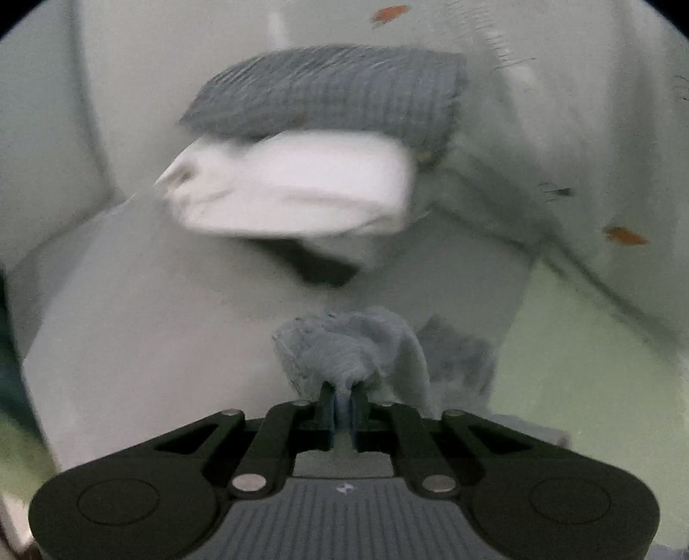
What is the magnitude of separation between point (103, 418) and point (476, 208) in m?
0.568

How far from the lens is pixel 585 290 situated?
412 mm

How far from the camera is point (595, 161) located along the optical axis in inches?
10.91

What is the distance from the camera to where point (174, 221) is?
40.6 cm

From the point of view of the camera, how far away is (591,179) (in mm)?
298

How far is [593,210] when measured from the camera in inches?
12.77

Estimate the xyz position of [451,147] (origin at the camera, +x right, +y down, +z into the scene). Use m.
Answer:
(0.158, -0.245, 0.418)

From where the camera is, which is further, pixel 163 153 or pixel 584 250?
pixel 163 153

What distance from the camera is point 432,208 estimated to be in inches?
19.23

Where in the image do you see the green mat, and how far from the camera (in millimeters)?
(581,366), 325 millimeters

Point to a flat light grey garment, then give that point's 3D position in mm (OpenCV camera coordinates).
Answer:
(151,310), at (-217, -1, 311)

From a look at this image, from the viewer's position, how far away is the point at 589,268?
39.3 cm

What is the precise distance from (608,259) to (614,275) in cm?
3.3

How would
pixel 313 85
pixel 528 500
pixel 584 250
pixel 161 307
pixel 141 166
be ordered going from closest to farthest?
pixel 528 500
pixel 313 85
pixel 161 307
pixel 584 250
pixel 141 166

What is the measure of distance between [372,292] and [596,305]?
0.378 m

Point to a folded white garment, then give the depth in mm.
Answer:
(293,190), 237 mm

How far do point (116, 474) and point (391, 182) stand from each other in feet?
0.800

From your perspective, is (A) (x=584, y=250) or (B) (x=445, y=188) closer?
(A) (x=584, y=250)

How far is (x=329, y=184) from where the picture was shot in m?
0.232

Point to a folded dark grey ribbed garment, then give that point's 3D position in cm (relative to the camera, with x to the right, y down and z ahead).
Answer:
(336,99), at (-0.8, -17.1, 21.8)

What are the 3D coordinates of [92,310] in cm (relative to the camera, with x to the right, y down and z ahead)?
(-30.8, -0.1, 30.0)
